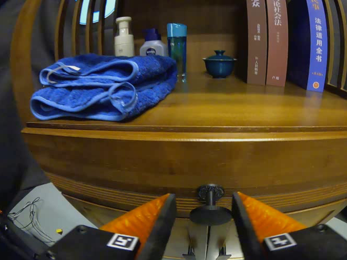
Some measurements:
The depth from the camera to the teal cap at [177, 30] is 28cm.
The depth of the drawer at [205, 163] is 13cm.
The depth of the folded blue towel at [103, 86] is 16cm.
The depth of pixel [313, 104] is 17cm.
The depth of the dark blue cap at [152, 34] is 32cm.
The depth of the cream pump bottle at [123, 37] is 31cm.
